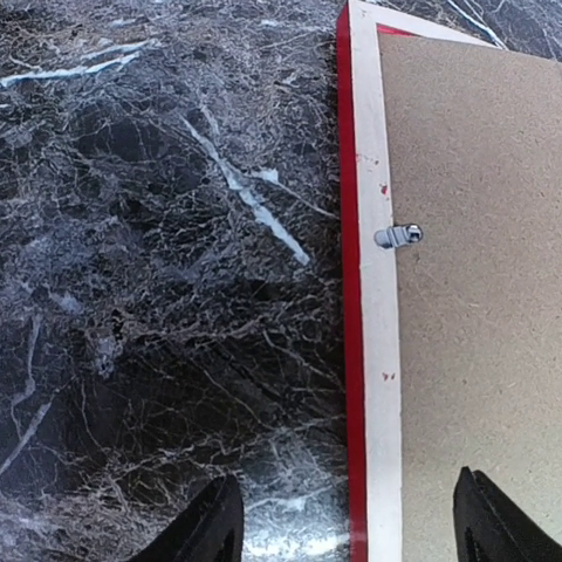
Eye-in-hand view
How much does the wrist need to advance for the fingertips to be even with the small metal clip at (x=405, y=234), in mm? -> 93 mm
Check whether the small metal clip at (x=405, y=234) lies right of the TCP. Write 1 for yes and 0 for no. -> 1
